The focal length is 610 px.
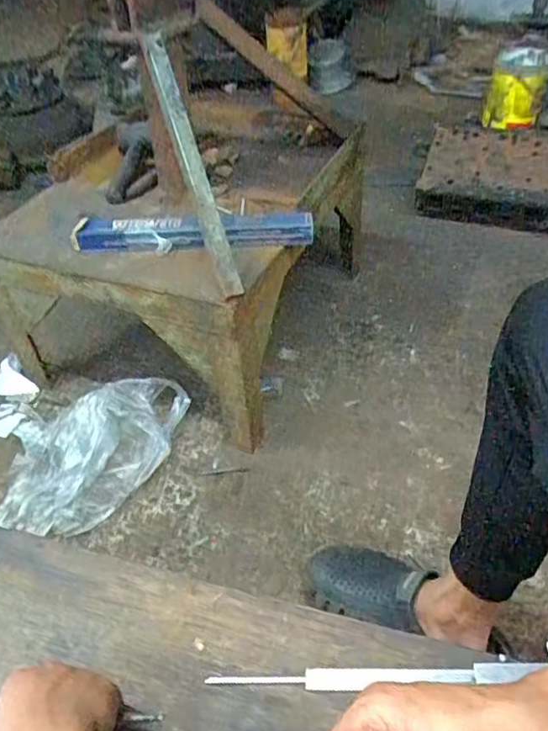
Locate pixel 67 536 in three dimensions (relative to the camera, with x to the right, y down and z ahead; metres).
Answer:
(-0.322, 0.266, 0.942)

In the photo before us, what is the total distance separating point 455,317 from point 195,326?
0.62 metres

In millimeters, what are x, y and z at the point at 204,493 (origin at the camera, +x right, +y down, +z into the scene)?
(-114, 210, 992)

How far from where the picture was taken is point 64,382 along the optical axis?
121.7 centimetres

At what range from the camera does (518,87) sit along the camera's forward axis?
1.85 meters

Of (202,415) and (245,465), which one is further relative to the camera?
(202,415)

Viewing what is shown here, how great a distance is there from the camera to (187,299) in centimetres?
86.0

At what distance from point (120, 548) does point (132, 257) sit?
44.6cm

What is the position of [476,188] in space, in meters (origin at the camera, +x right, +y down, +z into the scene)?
(0.488, -0.425, 1.477)

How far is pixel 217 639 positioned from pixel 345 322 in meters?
0.83

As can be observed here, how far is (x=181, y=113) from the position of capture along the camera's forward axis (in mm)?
861

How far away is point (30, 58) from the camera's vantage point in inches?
78.38

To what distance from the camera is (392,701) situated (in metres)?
0.26

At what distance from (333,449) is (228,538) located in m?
0.23

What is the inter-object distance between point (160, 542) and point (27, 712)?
1.756 ft

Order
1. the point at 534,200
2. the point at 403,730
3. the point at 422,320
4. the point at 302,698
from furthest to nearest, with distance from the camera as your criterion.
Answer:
the point at 534,200 → the point at 422,320 → the point at 302,698 → the point at 403,730

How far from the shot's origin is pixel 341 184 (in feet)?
4.00

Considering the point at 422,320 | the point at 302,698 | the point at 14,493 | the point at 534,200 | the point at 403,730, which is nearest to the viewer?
the point at 403,730

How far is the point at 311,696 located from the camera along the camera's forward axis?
0.48 metres

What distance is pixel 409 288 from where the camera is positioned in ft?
4.58

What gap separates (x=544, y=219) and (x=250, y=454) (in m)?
1.00

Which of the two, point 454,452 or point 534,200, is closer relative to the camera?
point 454,452

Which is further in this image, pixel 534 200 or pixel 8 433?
pixel 534 200
